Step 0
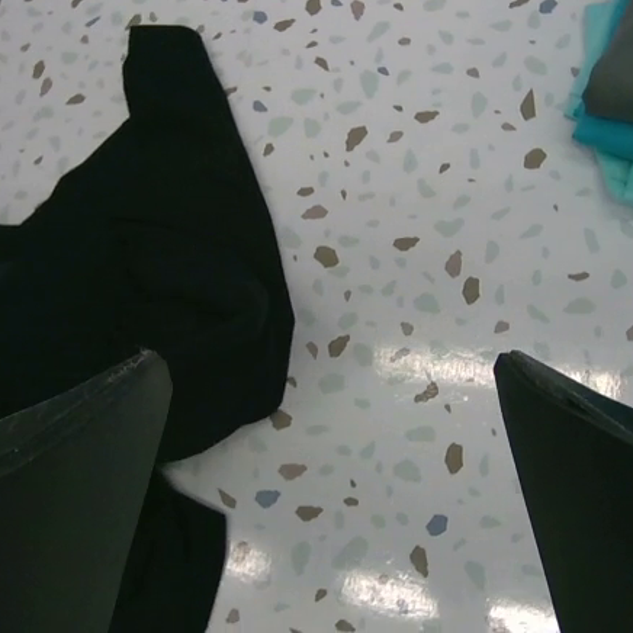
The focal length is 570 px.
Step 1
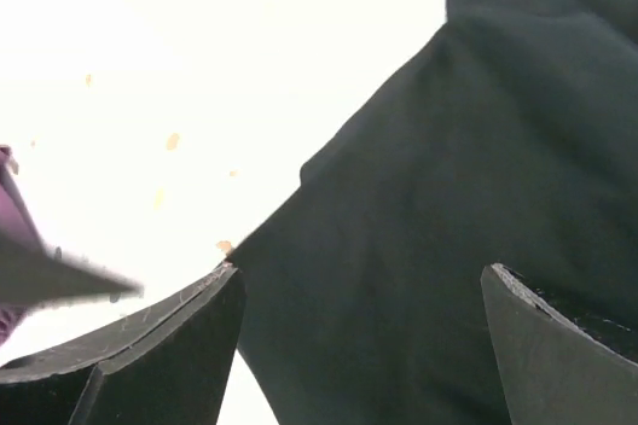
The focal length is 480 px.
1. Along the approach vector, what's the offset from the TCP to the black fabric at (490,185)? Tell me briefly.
Roughly 5 cm.
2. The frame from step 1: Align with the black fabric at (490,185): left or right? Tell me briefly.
Right!
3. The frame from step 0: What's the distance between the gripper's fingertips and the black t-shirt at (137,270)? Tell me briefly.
36 cm.
